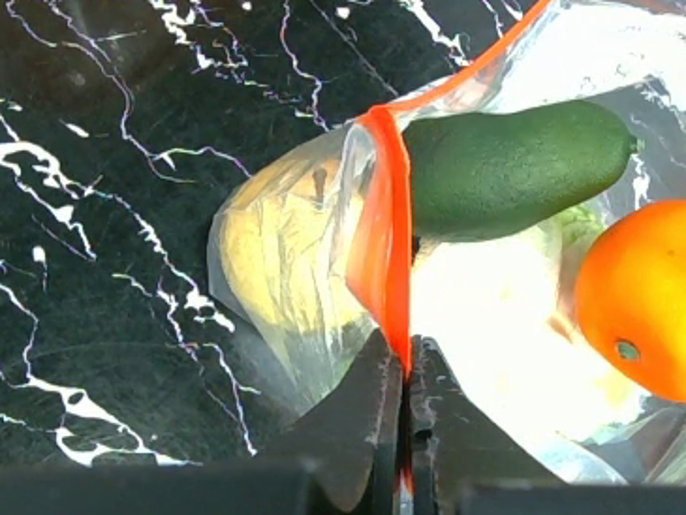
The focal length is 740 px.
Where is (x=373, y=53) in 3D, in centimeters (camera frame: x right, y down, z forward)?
(1.6, -10.6, 38.0)

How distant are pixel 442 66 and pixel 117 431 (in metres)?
0.240

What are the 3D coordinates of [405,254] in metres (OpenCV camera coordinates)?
(0.010, 0.000, 0.116)

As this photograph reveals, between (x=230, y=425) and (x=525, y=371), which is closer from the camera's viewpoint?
(x=525, y=371)

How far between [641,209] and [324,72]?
0.183 metres

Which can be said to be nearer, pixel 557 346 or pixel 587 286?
pixel 587 286

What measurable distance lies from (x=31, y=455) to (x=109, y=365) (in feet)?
0.159

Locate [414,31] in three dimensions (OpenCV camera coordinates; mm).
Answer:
(38, -120, 386)

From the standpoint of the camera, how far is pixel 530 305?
0.289 metres

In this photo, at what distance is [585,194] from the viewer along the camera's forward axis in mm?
261

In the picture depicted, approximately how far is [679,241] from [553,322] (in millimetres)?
66

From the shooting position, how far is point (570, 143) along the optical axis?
24.9cm

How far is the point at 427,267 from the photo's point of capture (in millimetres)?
288

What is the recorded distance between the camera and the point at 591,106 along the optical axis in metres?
0.252

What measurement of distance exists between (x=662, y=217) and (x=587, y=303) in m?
0.043

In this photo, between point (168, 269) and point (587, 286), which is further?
point (168, 269)

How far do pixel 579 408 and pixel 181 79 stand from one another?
238mm

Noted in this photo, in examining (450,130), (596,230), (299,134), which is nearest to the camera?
(450,130)

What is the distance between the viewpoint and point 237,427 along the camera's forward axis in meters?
0.343

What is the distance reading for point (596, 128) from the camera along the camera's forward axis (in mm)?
251

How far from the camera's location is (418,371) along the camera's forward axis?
0.395 feet

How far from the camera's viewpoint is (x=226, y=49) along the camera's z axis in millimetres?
367

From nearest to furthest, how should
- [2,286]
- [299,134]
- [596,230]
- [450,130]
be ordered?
1. [450,130]
2. [596,230]
3. [2,286]
4. [299,134]
